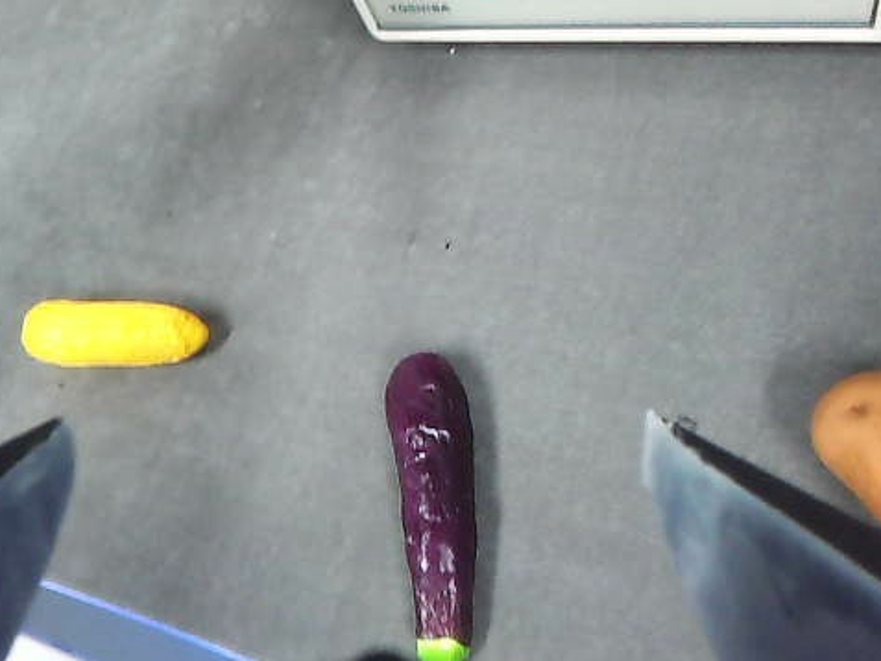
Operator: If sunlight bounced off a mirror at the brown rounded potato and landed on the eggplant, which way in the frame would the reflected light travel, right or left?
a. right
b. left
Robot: b.
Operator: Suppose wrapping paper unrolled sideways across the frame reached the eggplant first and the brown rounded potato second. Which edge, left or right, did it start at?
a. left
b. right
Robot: a.
